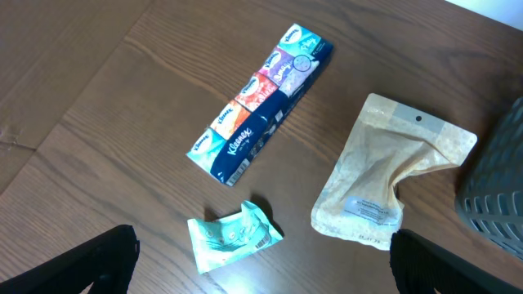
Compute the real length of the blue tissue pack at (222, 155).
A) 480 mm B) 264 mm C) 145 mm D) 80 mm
B)
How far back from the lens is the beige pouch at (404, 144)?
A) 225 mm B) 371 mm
B)
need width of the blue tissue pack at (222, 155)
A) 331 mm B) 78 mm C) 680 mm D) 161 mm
B)
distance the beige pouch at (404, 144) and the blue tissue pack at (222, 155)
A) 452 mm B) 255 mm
B)
